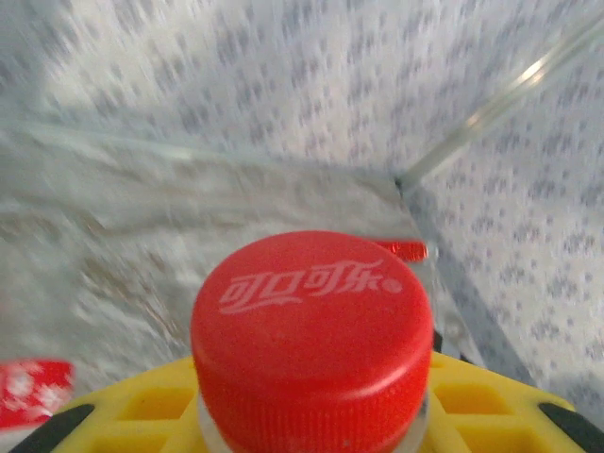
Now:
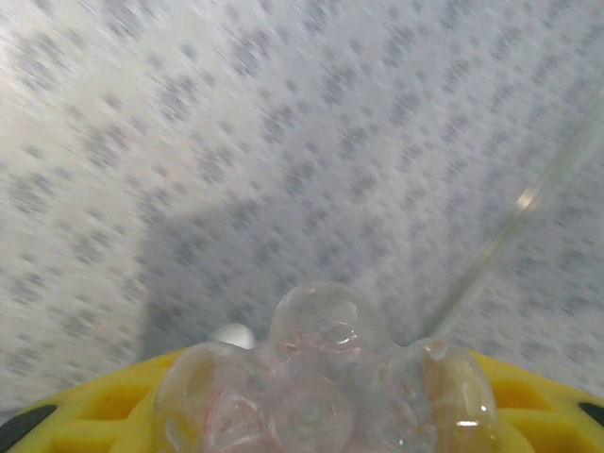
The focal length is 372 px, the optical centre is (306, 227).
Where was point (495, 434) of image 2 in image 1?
on the gripper
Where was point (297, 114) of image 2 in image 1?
out of view
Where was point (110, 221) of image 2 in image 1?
out of view
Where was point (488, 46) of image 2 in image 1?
out of view
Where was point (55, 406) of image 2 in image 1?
on the gripper
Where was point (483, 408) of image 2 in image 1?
on the gripper
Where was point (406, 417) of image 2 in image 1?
on the gripper
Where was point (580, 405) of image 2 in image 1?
on the gripper
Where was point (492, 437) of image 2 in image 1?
on the gripper
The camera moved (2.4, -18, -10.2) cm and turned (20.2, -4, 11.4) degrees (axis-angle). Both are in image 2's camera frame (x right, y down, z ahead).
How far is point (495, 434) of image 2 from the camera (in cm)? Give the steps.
Match in image 1: it moves with the camera, so can't triangulate
Depth ~ 5.5 cm
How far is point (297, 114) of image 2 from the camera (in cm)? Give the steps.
Match in image 1: out of view, so can't triangulate
Depth ~ 44.2 cm
